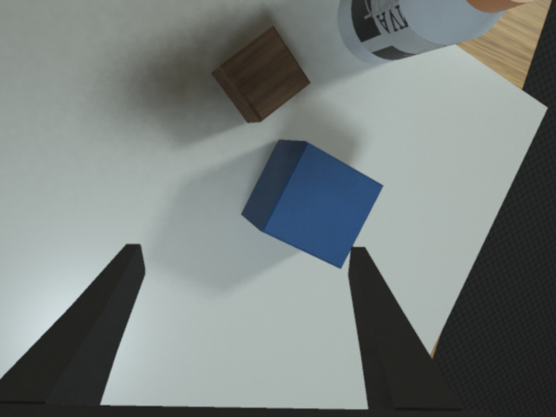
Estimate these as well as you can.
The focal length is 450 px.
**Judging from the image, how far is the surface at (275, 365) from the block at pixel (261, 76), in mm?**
Roughly 146 millimeters.

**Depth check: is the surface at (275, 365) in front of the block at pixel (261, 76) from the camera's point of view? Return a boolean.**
False

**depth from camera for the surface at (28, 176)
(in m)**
Estimated at 0.188 meters.

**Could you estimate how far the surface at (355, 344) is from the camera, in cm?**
24.8 centimeters.

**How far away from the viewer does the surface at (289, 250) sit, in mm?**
Approximately 228 millimeters.

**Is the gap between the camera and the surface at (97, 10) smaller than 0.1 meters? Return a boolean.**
False

